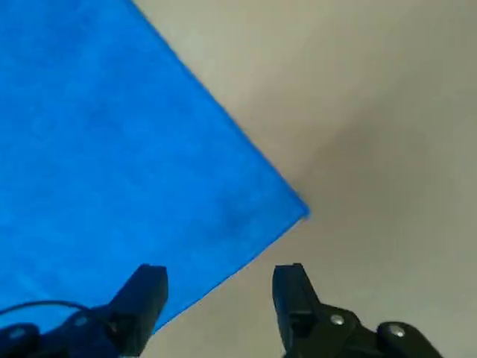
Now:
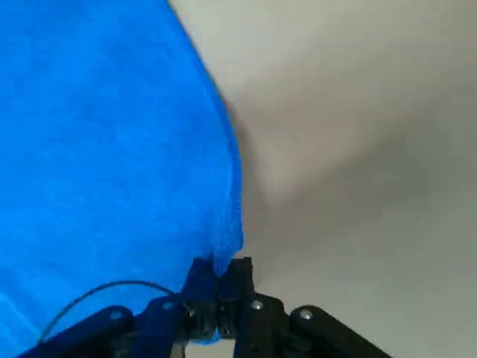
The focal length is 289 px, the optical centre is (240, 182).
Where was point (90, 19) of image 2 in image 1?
[94, 47]
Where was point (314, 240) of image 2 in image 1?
[303, 195]
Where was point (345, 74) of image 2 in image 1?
[297, 53]
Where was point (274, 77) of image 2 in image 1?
[243, 66]
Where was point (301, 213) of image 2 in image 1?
[287, 173]
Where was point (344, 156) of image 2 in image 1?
[312, 119]
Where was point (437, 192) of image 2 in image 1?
[393, 134]
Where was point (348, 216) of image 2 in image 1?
[326, 168]
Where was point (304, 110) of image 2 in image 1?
[271, 87]
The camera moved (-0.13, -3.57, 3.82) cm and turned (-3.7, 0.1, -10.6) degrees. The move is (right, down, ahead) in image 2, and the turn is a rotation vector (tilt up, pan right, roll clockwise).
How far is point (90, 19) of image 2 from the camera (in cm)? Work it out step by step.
Same point in image 1: (94, 47)
Lens distortion: small
With the camera's turn undone = (94, 47) rotated by (3.7, -0.1, 10.6) degrees = (118, -2)
Disparity in x = 118 - 90 = 28 px
Pixels from centre = 118 - 240 = -122 px
Depth = (focal length · move right - pixels from centre · move ahead) / disparity = (289 · (-0.13) - (-122) · 3.82) / 28 = (-37.57 - (-466.04)) / 28 = 428.47 / 28 = 15.3 cm
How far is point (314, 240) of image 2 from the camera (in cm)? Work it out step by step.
Same point in image 1: (303, 195)
Lens distortion: small
With the camera's turn undone = (303, 195) rotated by (3.7, -0.1, 10.6) degrees = (301, 188)
Disparity in y = 188 - 240 = -52 px
Pixels from centre = 188 - 182 = 6 px
Depth = (focal length · move down - pixels from centre · move ahead) / disparity = (289 · (-3.57) - 6 · 3.82) / (-52) = (-1031.73 - 22.92) / (-52) = -1054.65 / (-52) = 20.3 cm
